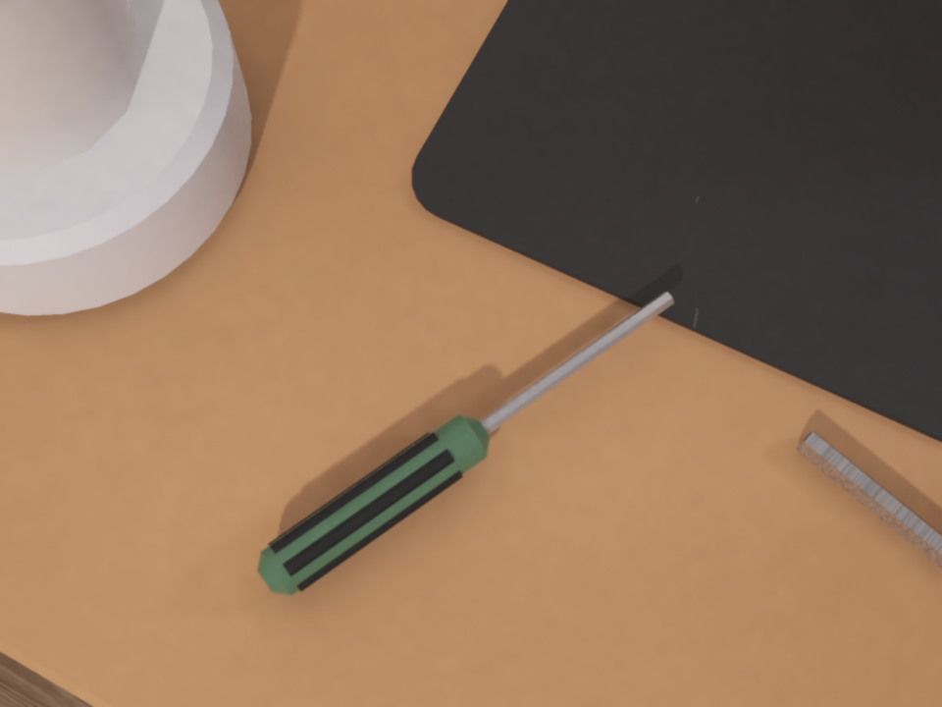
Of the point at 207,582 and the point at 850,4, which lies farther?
the point at 850,4

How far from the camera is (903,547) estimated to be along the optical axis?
29.5 cm

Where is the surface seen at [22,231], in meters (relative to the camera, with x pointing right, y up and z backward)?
(-0.095, 0.026, -0.285)

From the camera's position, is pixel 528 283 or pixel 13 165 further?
pixel 528 283

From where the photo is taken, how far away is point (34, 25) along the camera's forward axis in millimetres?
252

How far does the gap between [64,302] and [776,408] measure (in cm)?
16.5

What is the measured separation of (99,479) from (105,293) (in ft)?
0.140

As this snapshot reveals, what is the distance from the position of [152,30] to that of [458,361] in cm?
10.2

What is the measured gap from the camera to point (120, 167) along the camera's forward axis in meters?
0.290

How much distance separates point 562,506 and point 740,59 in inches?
4.92

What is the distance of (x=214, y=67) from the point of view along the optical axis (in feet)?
0.985

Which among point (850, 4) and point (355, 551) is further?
point (850, 4)

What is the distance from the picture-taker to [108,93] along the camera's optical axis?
11.24 inches

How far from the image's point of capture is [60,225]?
11.23 inches

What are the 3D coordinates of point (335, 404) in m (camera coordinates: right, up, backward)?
(-0.031, -0.012, -0.307)

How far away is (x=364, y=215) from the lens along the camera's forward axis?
12.80 inches

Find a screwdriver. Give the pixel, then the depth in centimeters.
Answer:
(412,477), 28.6 centimeters

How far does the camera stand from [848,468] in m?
0.296
